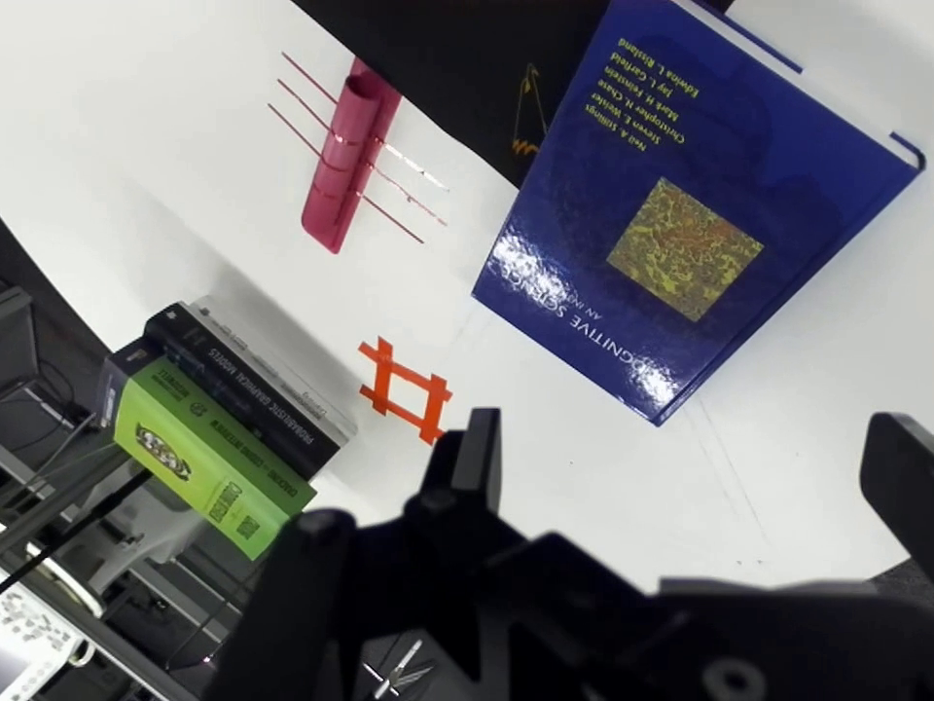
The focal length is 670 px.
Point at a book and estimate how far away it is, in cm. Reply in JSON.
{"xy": [707, 183], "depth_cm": 39.3}
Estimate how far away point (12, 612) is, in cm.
181.4
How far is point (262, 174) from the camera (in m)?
0.611
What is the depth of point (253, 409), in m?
0.728
